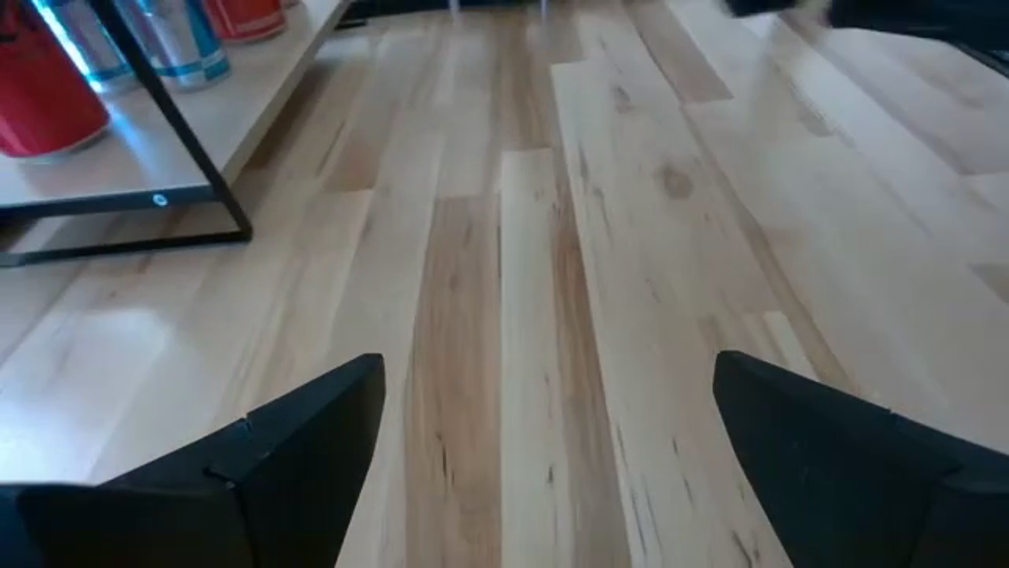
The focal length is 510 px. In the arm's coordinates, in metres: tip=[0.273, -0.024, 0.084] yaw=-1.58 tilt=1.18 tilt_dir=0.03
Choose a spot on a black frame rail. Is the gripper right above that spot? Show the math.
Black frame rail: at (160, 198)
Going straight down, the gripper lands at: (569, 551)
Offset right in the picture: about -0.219 m
Offset up in the picture: about 0.185 m
Picture right, in the arm's axes = (cos(yaw), sin(yaw)) = (cos(-1.58), sin(-1.58)) = (-0.009, -1.000)
Picture up, in the arm's axes = (-sin(yaw), cos(yaw)) = (1.000, -0.009)
Move = offset right * picture right + offset up * picture up = -0.219 * (-0.009, -1.000) + 0.185 * (1.000, -0.009) = (0.187, 0.217) m
New position = tip + move = (0.273, -0.024) + (0.187, 0.217) = (0.460, 0.193) m
Distance to move = sqrt(0.187^2 + 0.217^2) = 0.286 m
Lined up (within 0.02 m)? 0.286 >= 0.02, so no
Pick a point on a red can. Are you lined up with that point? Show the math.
Red can: at (54, 115)
Going straight down, the gripper lands at: (569, 551)
Offset right in the picture: about -0.299 m
Offset up in the picture: about 0.240 m
Picture right, in the arm's axes = (cos(yaw), sin(yaw)) = (cos(-1.58), sin(-1.58)) = (-0.009, -1.000)
Picture up, in the arm's axes = (-sin(yaw), cos(yaw)) = (1.000, -0.009)
Move = offset right * picture right + offset up * picture up = -0.299 * (-0.009, -1.000) + 0.240 * (1.000, -0.009) = (0.243, 0.297) m
New position = tip + move = (0.273, -0.024) + (0.243, 0.297) = (0.516, 0.273) m
Distance to move = sqrt(0.243^2 + 0.297^2) = 0.384 m
Lined up (within 0.02 m)? 0.384 >= 0.02, so no
